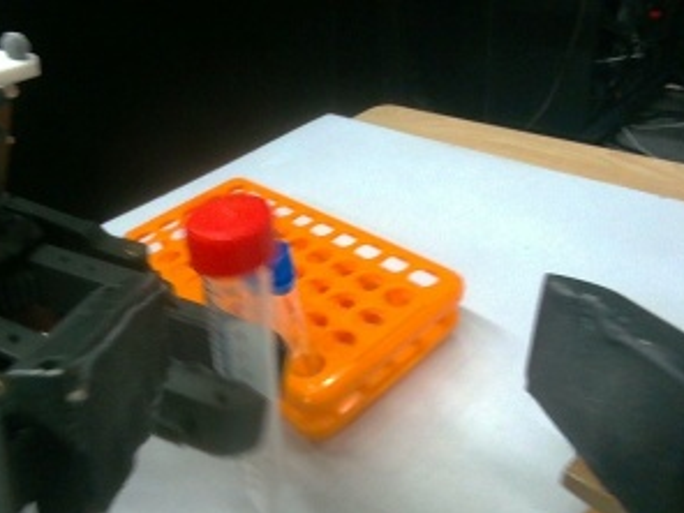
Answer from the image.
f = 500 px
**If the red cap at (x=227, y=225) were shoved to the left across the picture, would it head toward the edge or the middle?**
the edge

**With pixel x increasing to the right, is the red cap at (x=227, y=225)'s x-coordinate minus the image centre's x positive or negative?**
negative

